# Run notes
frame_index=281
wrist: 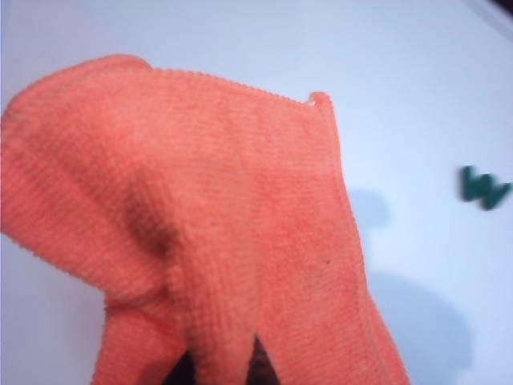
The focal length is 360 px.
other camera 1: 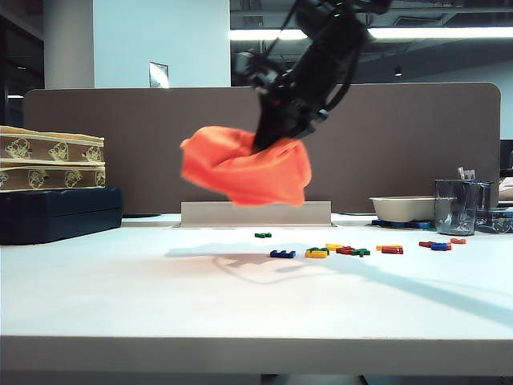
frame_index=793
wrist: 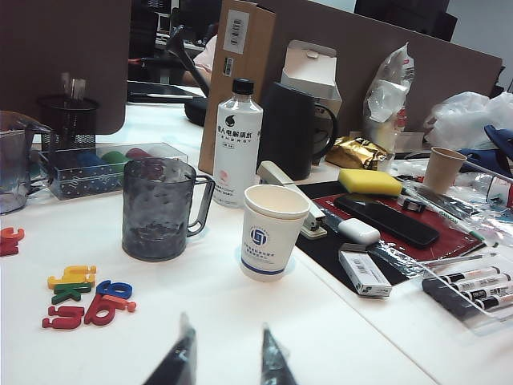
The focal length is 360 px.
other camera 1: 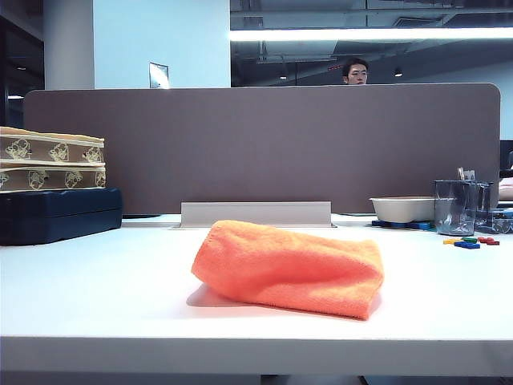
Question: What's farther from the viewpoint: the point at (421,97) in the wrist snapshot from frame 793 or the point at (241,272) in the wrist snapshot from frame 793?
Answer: The point at (421,97) in the wrist snapshot from frame 793.

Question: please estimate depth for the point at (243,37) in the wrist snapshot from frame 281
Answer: 31.9cm.

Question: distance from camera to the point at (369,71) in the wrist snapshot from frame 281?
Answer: 29.7cm.

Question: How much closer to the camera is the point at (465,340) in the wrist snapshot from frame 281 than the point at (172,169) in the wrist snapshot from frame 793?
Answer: 20.9cm.

